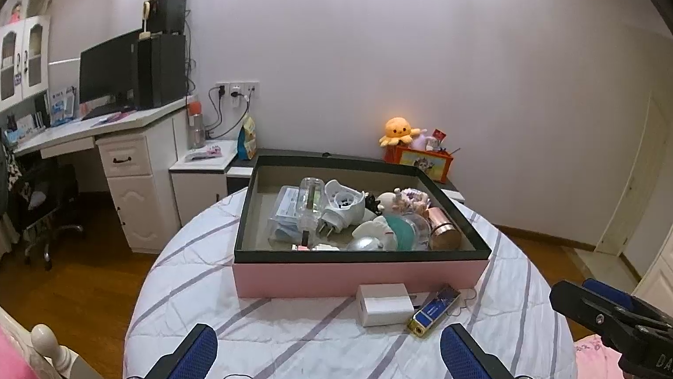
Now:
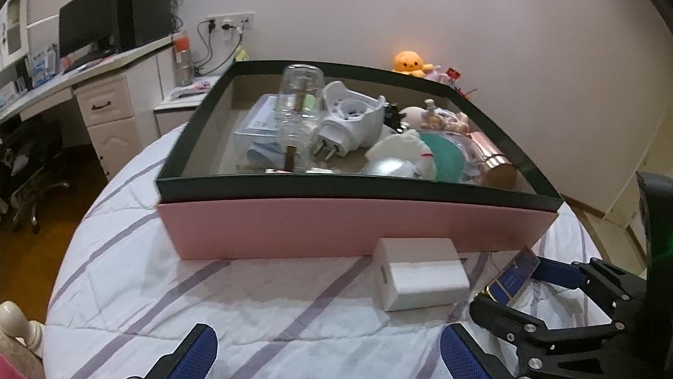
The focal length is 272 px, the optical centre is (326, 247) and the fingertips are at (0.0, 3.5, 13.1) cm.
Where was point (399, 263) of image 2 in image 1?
[369, 298]
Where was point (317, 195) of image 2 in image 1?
[322, 261]
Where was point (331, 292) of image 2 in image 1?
[331, 316]
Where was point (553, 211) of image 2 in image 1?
[486, 259]
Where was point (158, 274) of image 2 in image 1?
[225, 304]
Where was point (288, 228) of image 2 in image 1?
[306, 279]
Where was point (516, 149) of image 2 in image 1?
[461, 217]
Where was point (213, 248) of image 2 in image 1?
[261, 291]
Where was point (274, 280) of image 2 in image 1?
[298, 309]
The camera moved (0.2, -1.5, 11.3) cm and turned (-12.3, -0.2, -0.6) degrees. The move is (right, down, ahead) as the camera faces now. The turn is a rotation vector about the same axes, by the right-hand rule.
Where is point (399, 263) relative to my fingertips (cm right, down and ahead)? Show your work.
In image 1: (369, 298)
Lens distortion: small
Corrected for the turn = (369, 298) rotated by (12.3, 0.2, 0.6) degrees = (369, 239)
Shift in x = 369 - 399 = -30 px
Pixels from centre = 369 - 326 = 43 px
Depth = (focal length * move right - pixels from centre * move ahead) / shift = (272 * 0.2 - 43 * 11.3) / (-30) = (54.4 - 485.9) / (-30) = -431.5 / (-30) = 14.4 cm
Right of the camera = (x - centre x) * depth / focal length = (399 - 326) * 14.4 / 272 = 3.9 cm
Down from the camera = (y - centre y) * depth / focal length = (263 - 247) * 14.4 / 272 = 0.8 cm
From the fingertips = (right, down, depth) - fingertips = (3.9, 0.8, 14.4) - (0.0, 3.5, 13.1) = (3.9, -2.7, 1.3) cm
Between the fingers? no
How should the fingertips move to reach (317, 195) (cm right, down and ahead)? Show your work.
In image 1: (322, 261)
Lens distortion: small
Corrected for the turn = (322, 261) rotated by (12.3, 0.2, 0.6) degrees = (323, 202)
Shift in y = 202 - 195 = 7 px, too small to triangulate
Estimated depth ~ 12.5 cm
Right of the camera = (x - centre x) * depth / focal length = (317 - 326) * 12.5 / 272 = -0.4 cm
Down from the camera = (y - centre y) * depth / focal length = (195 - 247) * 12.5 / 272 = -2.4 cm
From the fingertips = (right, down, depth) - fingertips = (-0.4, -2.4, 12.5) - (0.0, 3.5, 13.1) = (-0.4, -5.9, -0.6) cm
Between the fingers? no
